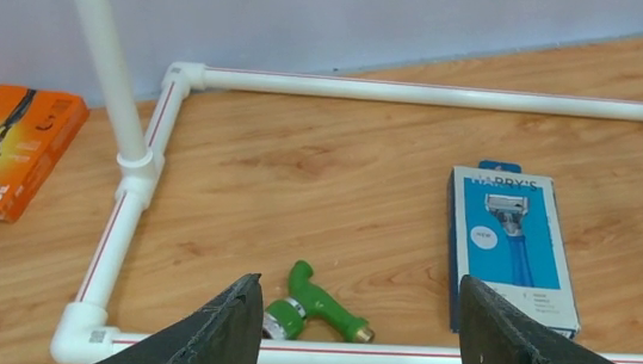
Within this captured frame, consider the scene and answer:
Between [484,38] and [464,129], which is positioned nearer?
[464,129]

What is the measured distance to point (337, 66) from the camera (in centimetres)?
75.9

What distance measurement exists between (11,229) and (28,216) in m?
0.02

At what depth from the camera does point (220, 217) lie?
55.4 cm

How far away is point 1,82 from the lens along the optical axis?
647 millimetres

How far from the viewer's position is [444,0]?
72.6cm

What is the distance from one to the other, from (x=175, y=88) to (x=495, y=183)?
398mm

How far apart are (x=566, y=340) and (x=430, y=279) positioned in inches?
16.72

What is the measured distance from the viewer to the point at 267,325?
0.43 metres

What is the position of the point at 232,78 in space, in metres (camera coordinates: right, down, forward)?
(-0.112, -0.131, 0.683)

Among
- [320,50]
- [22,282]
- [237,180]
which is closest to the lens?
[22,282]

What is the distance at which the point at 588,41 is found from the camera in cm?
83.8

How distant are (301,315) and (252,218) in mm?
142

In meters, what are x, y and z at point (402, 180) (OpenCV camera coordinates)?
(0.096, -0.001, 0.599)

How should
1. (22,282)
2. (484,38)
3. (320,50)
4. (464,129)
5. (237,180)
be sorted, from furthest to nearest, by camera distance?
(484,38)
(320,50)
(464,129)
(237,180)
(22,282)

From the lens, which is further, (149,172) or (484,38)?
(484,38)

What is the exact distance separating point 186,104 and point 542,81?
0.50m

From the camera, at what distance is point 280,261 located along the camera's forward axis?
20.39 inches

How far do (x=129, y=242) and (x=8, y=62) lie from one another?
293mm

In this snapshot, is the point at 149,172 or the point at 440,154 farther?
the point at 440,154

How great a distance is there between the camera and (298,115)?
0.67 metres

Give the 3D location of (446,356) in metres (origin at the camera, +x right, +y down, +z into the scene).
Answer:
(0.106, 0.147, 0.418)

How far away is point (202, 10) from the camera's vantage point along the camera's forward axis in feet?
2.13
